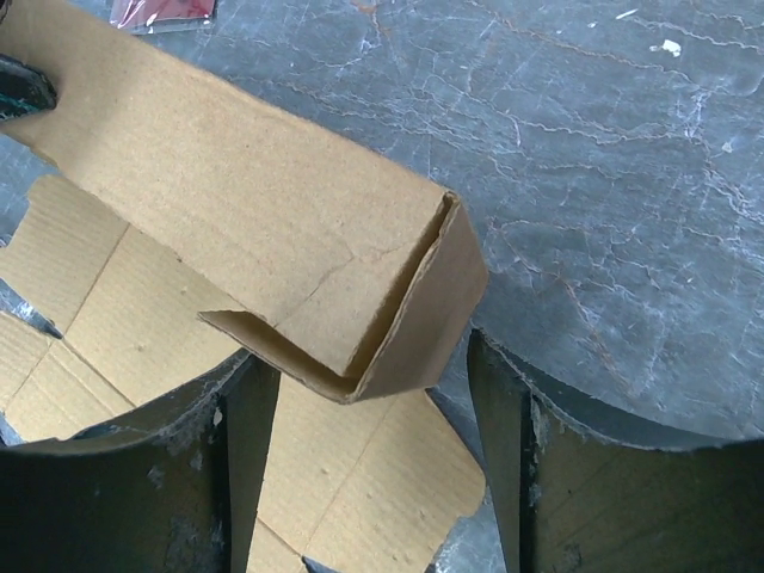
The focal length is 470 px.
The distance separating the cardboard near (343, 259) from the fingertips is 1.8 in.
